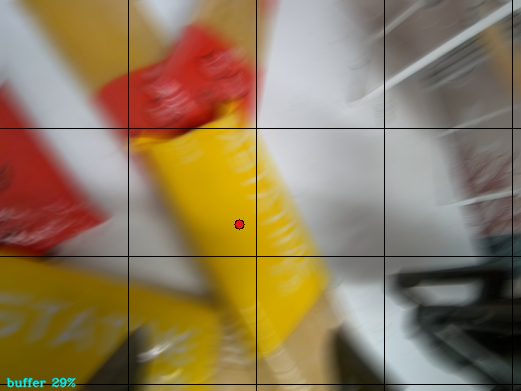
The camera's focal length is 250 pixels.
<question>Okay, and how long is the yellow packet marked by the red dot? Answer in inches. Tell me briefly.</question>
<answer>I'd put the yellow packet marked by the red dot at 5.4 inches.</answer>
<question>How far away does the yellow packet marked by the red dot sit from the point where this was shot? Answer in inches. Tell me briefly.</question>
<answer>That's 6.6 inches.</answer>
